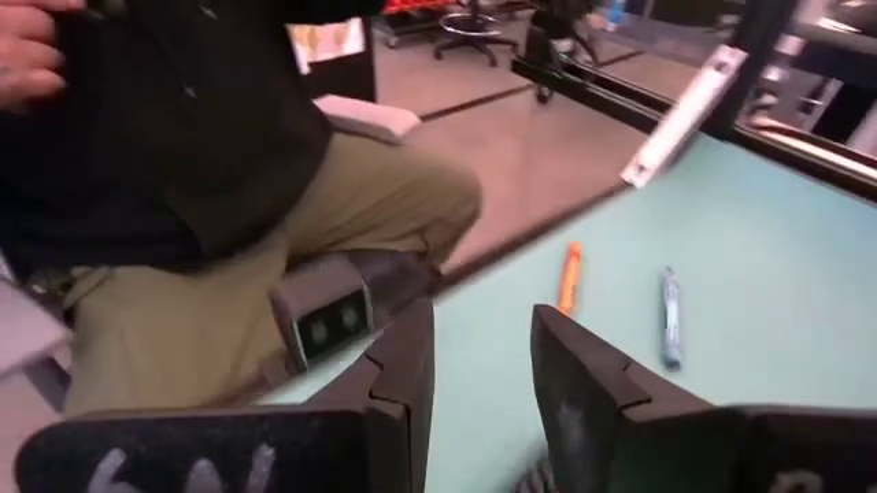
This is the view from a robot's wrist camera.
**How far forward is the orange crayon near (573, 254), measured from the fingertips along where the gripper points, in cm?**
about 21.2 cm

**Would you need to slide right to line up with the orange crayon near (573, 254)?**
yep

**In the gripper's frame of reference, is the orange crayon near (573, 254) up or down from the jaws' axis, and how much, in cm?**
down: 6.1 cm

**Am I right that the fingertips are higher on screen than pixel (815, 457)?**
yep

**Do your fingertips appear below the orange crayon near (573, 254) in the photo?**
yep

